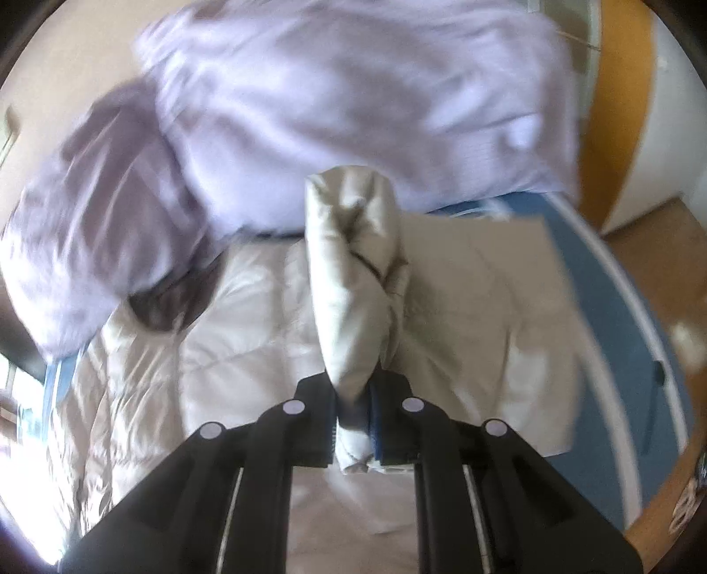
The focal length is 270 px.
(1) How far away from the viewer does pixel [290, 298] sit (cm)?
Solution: 21.5 cm.
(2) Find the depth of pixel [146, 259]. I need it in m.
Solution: 0.300 m.
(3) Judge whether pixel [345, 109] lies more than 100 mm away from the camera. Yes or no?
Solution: Yes.
